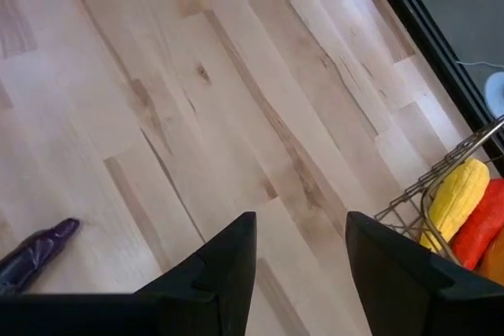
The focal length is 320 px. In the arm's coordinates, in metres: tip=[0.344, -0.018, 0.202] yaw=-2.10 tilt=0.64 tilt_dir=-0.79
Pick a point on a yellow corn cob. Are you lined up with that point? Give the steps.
Yellow corn cob: pixel (462, 188)
Where the gripper would land if lowered straight down: (249, 249)
Error right in the image ~ 0.224 m
Error up in the image ~ 0.064 m
Image right, in the arm's axes = (cos(yaw), sin(yaw)) = (cos(-2.10), sin(-2.10)) = (-0.505, -0.863)
Image up, in the arm's axes = (-sin(yaw), cos(yaw)) = (0.863, -0.505)
Move = error right * image right + error up * image up = 0.224 * (-0.505, -0.863) + 0.064 * (0.863, -0.505) = (-0.058, -0.226) m
Target = tip + move = (0.344, -0.018) + (-0.058, -0.226) = (0.286, -0.244) m
Length of the move = sqrt((-0.058)**2 + (-0.226)**2) = 0.233 m
Lined up (within 0.02 m)? 0.233 >= 0.02, so no
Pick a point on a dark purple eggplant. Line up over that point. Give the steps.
Dark purple eggplant: pixel (9, 278)
Where the gripper would land if lowered straight down: (249, 249)
Error right in the image ~ -0.182 m
Error up in the image ~ -0.024 m
Image right, in the arm's axes = (cos(yaw), sin(yaw)) = (cos(-2.10), sin(-2.10)) = (-0.505, -0.863)
Image up, in the arm's axes = (-sin(yaw), cos(yaw)) = (0.863, -0.505)
Move = error right * image right + error up * image up = -0.182 * (-0.505, -0.863) + (-0.024) * (0.863, -0.505) = (0.071, 0.169) m
Target = tip + move = (0.344, -0.018) + (0.071, 0.169) = (0.415, 0.151) m
Length of the move = sqrt(0.071**2 + 0.169**2) = 0.183 m
Lined up before moving (within 0.02 m)? 0.183 >= 0.02, so no
